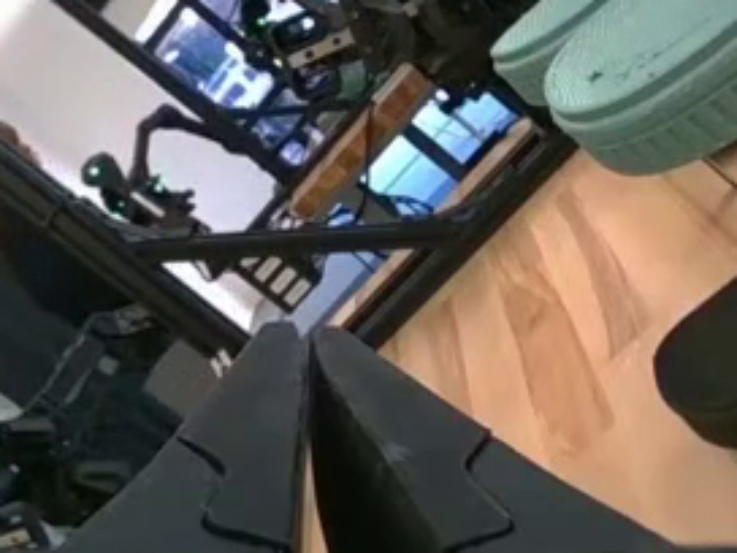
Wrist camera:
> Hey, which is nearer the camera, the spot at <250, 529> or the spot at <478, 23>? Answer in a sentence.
The closer one is the spot at <250, 529>.
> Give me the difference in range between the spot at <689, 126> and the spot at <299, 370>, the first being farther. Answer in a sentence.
The gap is 4.9 inches.
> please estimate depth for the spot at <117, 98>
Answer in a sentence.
That's 151.6 inches.
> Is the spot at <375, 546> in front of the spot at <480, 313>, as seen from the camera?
Yes
